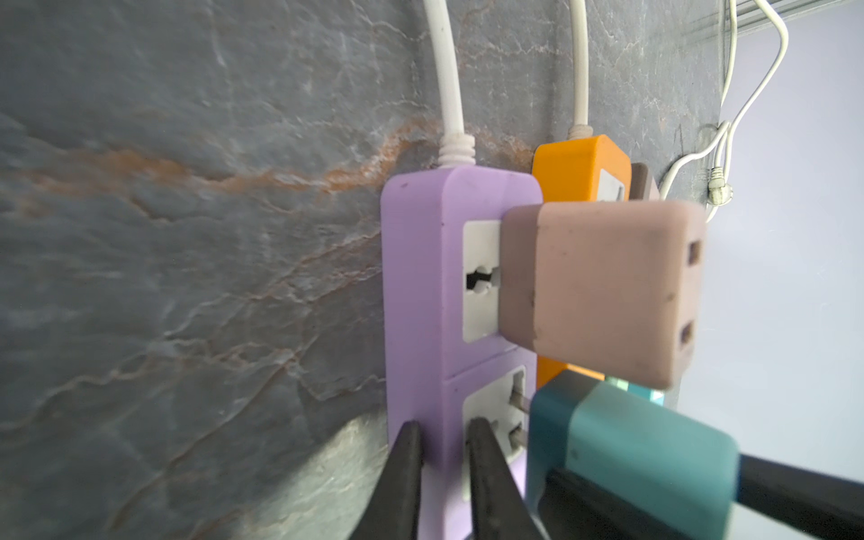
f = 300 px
> Treating the picture as a map oriented with south at the top, which is further south: the beige plug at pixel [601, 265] or the purple power strip? Answer in JSON.
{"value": "the beige plug"}
> If this photo were printed on thin paper and viewed through the back against a light, would the purple power strip appear to the left or right of the beige plug? Answer in JSON.
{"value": "right"}
> In a coordinate system for this image where y increases upward, would the purple power strip get a higher y value than the beige plug? Answer in JSON.
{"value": "no"}
> Is it untrue that the purple power strip is not left of the beige plug? Answer in JSON.
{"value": "yes"}
